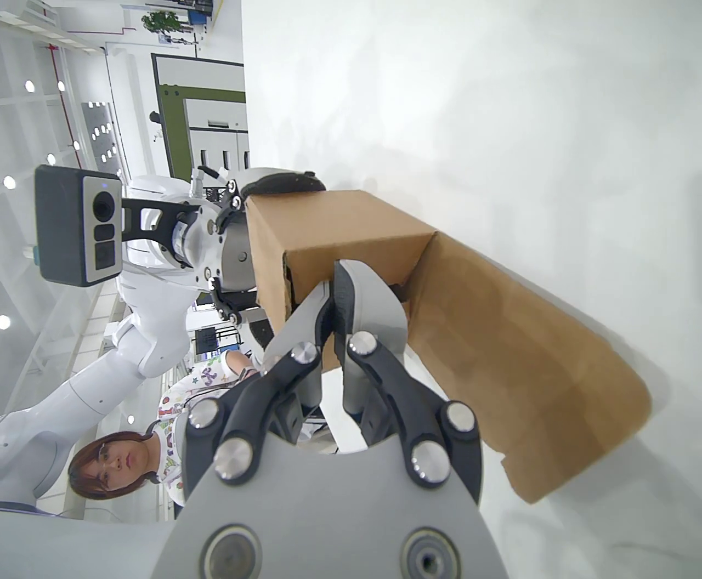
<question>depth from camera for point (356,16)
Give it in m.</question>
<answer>Approximately 0.158 m.</answer>
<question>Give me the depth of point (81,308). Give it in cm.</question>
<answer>Approximately 485.7 cm.</answer>
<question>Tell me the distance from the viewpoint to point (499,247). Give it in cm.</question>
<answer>Approximately 10.5 cm.</answer>
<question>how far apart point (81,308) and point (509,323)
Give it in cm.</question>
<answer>Approximately 711.9 cm.</answer>
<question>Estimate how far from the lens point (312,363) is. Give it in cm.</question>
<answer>Approximately 8.0 cm.</answer>
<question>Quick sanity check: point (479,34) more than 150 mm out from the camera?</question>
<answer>No.</answer>
